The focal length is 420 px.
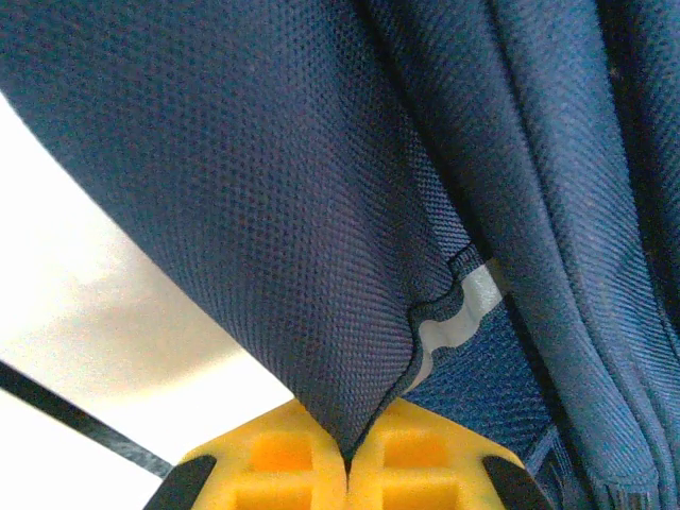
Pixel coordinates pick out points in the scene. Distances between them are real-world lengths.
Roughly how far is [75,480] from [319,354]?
6.4 cm

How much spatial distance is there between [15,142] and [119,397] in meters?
0.054

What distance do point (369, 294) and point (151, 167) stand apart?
1.43 inches

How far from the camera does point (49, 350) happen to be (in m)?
0.081

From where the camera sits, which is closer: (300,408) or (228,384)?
(300,408)

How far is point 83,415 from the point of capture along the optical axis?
8.6cm

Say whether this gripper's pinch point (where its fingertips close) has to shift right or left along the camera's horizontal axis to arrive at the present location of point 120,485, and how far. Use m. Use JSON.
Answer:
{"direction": "left", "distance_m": 0.050}

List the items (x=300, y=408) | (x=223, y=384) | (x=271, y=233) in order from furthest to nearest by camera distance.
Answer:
(x=223, y=384), (x=300, y=408), (x=271, y=233)

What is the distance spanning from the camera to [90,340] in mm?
85

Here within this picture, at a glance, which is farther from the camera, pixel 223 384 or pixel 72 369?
pixel 223 384

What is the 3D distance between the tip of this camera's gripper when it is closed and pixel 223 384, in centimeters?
3.2

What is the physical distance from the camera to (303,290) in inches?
2.38

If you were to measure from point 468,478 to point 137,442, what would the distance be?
0.238 ft

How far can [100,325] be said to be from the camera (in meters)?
0.086

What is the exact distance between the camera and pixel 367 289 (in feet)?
0.219

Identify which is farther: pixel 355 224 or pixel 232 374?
pixel 232 374

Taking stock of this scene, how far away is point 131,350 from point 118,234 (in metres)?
0.025

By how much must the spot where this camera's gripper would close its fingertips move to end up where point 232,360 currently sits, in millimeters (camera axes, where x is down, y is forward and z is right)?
(-8, 11, -28)

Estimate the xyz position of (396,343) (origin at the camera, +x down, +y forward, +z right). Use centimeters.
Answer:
(1.5, 7.4, 1.0)

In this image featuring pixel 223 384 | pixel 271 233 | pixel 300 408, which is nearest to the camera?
pixel 271 233

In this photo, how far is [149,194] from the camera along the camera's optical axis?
53mm

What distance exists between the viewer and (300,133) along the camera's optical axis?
0.183 ft

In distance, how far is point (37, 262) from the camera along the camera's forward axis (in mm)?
78

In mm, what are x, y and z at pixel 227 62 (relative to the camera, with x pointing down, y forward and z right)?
(-23, 49, -13)

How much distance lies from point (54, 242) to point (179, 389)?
0.042 metres

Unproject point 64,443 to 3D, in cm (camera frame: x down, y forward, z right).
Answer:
(3.8, 8.5, -5.6)
